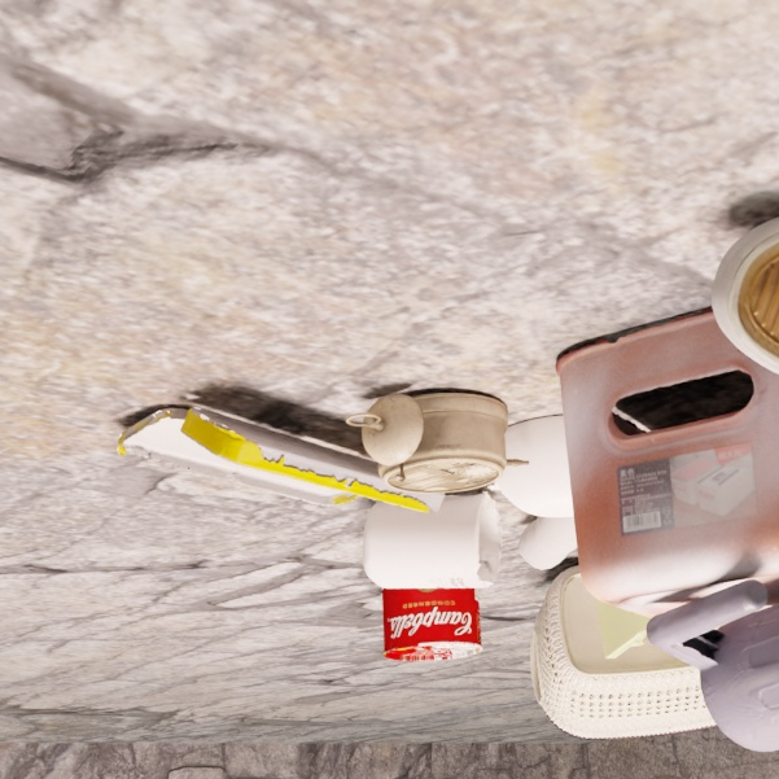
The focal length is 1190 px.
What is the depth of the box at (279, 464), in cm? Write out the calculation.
Opposite edges: (132, 423), (442, 500)
True size ≈ 22.0 cm
Apparent size = √((442 - 132)² + (500 - 423)²) = 319 px
Distance = focal length · true size / apparent size = 1190 · 22.0 / 319 = 82.1 cm
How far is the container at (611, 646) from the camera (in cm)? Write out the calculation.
Opposite edges: (541, 605), (712, 726)
True size ≈ 22.3 cm
Apparent size = √((712 - 541)² + (726 - 605)²) = 209 px
Distance = focal length · true size / apparent size = 1190 · 22.3 / 209 = 127.0 cm
